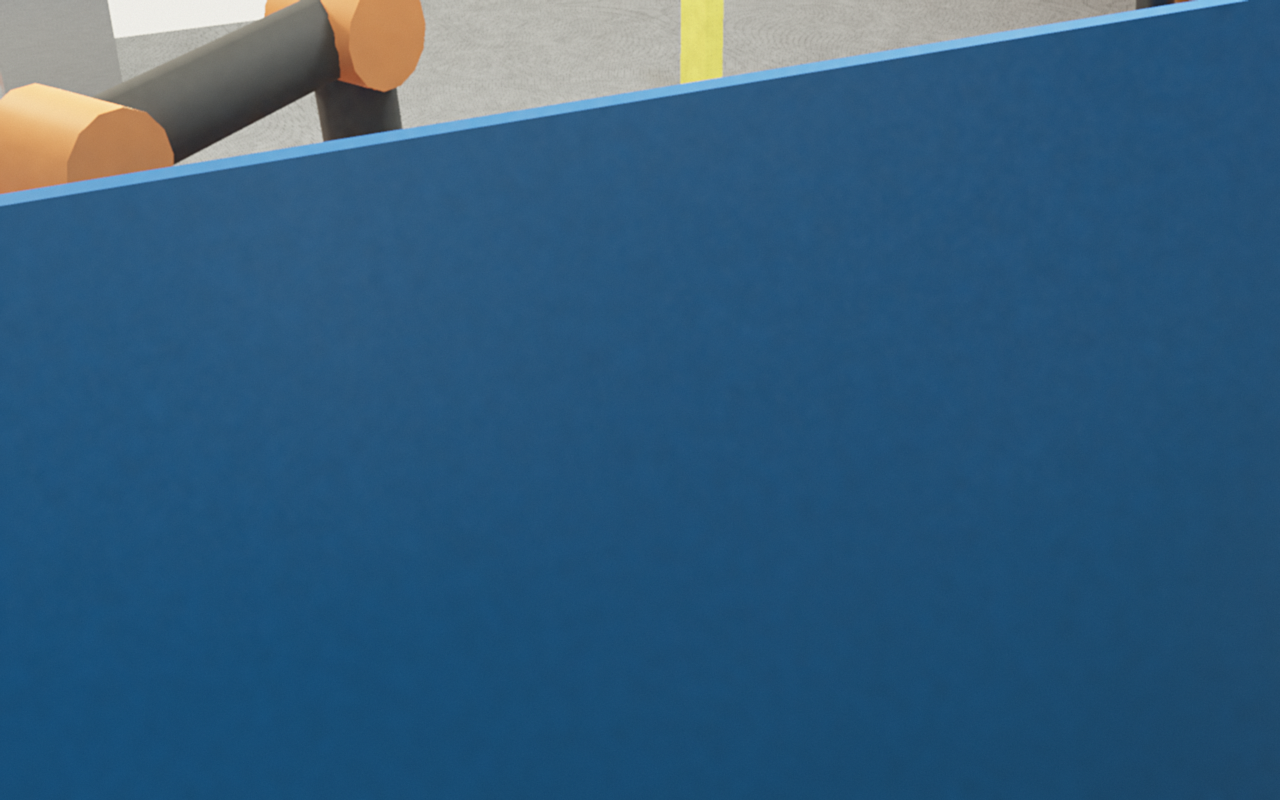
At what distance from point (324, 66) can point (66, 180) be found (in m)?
0.28

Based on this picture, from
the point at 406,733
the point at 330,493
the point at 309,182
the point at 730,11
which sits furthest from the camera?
the point at 730,11

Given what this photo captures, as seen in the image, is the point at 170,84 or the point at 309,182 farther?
the point at 170,84

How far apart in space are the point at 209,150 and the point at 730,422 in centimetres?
378.5

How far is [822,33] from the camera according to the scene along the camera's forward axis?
574.8 centimetres

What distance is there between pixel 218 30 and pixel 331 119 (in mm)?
4795

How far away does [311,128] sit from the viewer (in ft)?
15.86

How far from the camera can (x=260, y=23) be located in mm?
1306

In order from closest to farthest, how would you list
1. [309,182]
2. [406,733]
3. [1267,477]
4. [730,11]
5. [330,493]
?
[309,182] → [330,493] → [406,733] → [1267,477] → [730,11]

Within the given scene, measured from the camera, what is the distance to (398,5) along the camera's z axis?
4.475ft

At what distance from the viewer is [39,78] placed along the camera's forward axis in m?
4.39

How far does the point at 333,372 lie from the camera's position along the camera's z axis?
104.5 cm

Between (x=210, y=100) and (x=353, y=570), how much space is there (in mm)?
411

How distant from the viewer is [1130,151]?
1.30 m

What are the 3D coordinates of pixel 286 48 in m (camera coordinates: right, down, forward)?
(-0.301, -0.299, 1.298)

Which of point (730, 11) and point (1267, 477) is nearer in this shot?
point (1267, 477)

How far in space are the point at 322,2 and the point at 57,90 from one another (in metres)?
0.26

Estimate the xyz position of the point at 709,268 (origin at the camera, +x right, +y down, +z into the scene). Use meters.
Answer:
(0.053, -0.099, 1.151)

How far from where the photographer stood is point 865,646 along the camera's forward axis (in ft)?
4.66

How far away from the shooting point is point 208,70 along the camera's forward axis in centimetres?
124.4

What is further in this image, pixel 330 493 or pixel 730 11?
pixel 730 11

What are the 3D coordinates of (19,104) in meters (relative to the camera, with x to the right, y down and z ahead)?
(-0.476, -0.227, 1.170)

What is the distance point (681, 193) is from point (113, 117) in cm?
43.1
